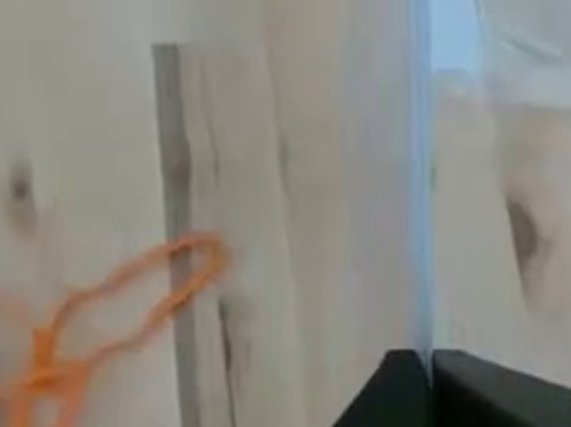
Operator: Please report the distance between the lens and the spot at pixel (166, 338). Round it. Answer in a sentence.
Robot: Along the camera's viewing axis, the spot at pixel (166, 338) is 28 cm out.
Operator: Tell me the distance between the camera and the spot at pixel (210, 425). Round it. Answer in a sentence.
Robot: By my estimate, the spot at pixel (210, 425) is 27 cm from the camera.
Operator: depth of the spot at pixel (171, 171)
Round it. Answer in a sentence.
Robot: The spot at pixel (171, 171) has a depth from the camera of 29 cm.
Operator: Please report the distance between the lens and the spot at pixel (166, 362). Round it. Answer in a sentence.
Robot: The picture puts the spot at pixel (166, 362) at a depth of 28 cm.
Operator: I want to know how far the spot at pixel (166, 362) is from the spot at pixel (171, 171). Round it. Answer in a sentence.
Robot: The segment joining the spot at pixel (166, 362) and the spot at pixel (171, 171) has a length of 7 cm.
Operator: Estimate depth: the spot at pixel (108, 105). Round it. Answer in a sentence.
Robot: The z-distance from the camera to the spot at pixel (108, 105) is 30 cm.
Operator: dist the spot at pixel (210, 425) to the spot at pixel (108, 105)? Round it. Answer in a sentence.
Robot: The distance of the spot at pixel (210, 425) from the spot at pixel (108, 105) is about 12 cm.
Operator: is the spot at pixel (132, 44) further away than 50 cm from cam
(yes/no)
Robot: no
